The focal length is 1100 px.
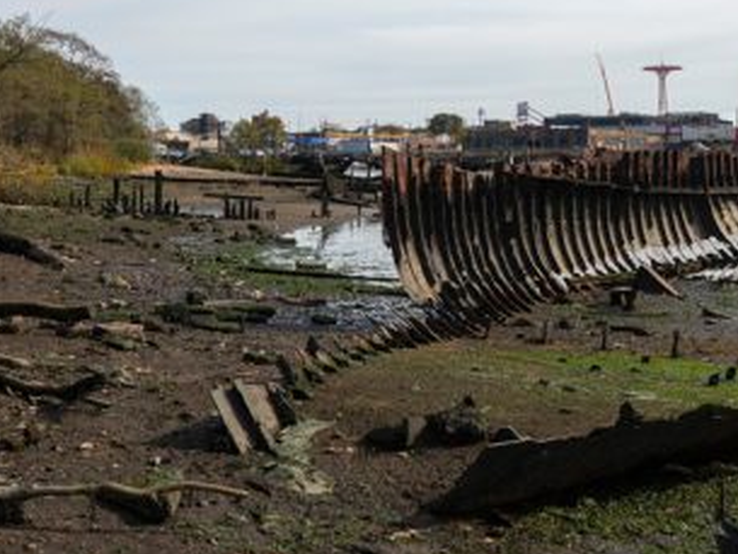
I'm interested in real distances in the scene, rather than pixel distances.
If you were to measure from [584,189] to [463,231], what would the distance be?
4811 millimetres

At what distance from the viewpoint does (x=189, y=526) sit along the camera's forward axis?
20.7ft

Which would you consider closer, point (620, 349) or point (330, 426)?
point (330, 426)

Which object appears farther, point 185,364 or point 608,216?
point 608,216

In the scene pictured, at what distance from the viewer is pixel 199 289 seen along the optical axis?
54.1 ft

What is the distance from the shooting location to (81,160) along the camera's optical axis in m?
51.2

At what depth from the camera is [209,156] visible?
76.3m

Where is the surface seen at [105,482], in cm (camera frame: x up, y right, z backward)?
(-118, -152, -666)

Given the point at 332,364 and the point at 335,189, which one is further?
the point at 335,189

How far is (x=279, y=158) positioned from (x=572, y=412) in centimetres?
6683

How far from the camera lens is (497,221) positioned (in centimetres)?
1751

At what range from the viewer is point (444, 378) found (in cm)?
1067

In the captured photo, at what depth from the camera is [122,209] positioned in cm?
3224

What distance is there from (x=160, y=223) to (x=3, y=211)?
156 inches

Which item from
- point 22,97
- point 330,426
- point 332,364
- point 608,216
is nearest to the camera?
point 330,426

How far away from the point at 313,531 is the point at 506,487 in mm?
1232

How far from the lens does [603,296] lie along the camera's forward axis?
58.9ft

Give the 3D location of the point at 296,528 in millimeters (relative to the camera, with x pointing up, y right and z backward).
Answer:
(-1409, -399, -6400)

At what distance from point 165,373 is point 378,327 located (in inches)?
135

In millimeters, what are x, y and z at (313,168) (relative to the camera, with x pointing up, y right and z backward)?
(6375, -3195, -64036)

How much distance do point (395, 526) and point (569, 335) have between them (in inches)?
317

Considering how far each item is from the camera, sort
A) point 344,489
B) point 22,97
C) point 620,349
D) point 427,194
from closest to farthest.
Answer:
point 344,489, point 620,349, point 427,194, point 22,97

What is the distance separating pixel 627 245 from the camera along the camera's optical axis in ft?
69.1
